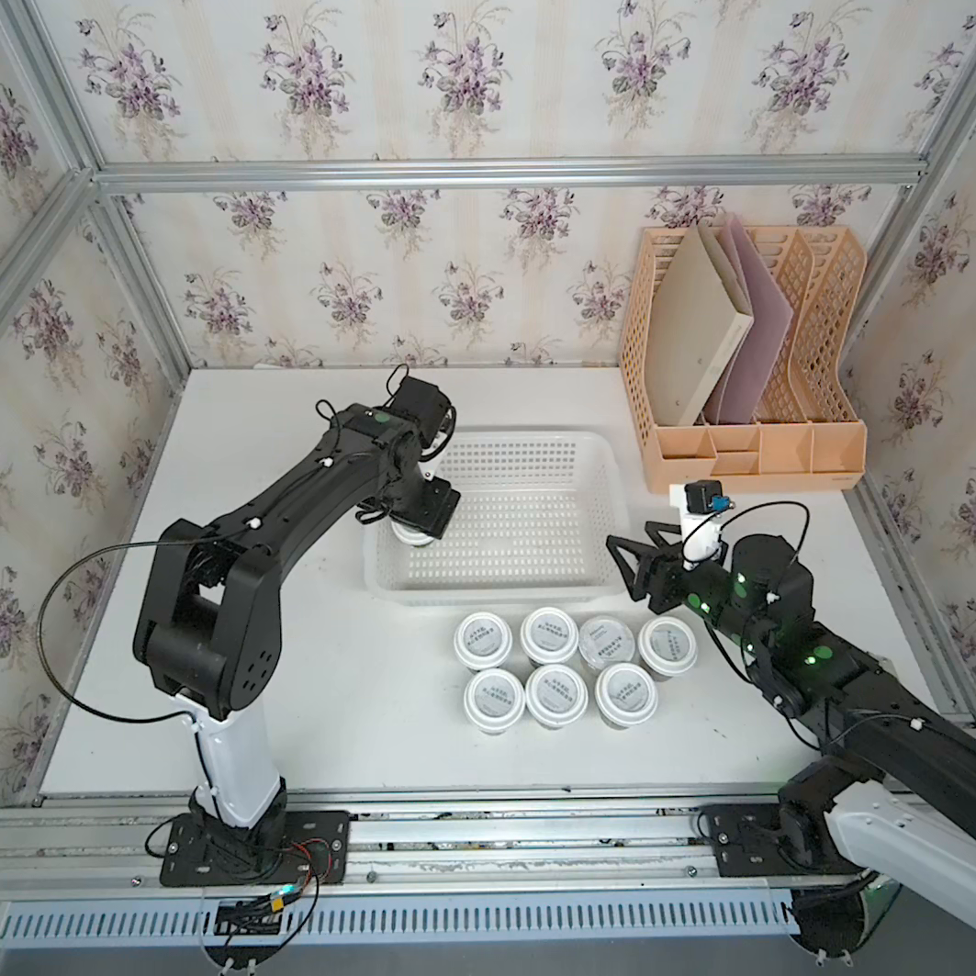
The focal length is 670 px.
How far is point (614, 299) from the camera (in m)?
1.18
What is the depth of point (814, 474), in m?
1.03
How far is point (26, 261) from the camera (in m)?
0.80
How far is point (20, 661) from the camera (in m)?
0.84
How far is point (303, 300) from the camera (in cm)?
117.2
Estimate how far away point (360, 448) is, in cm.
62.3
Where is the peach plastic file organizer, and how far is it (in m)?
(733, 340), 0.901 m
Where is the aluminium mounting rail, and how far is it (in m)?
(850, 854), 0.622 m
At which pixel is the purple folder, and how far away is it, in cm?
(735, 400), 106.5 cm
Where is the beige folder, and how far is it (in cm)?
(695, 305), 101.3 cm
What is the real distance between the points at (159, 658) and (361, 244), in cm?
76.0
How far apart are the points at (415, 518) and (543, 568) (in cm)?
24.9
